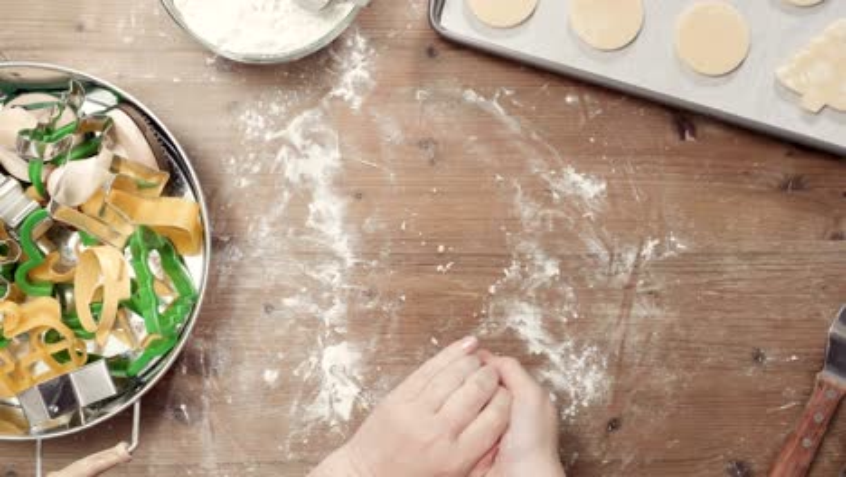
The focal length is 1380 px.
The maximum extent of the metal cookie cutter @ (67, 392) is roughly 7.5 cm.
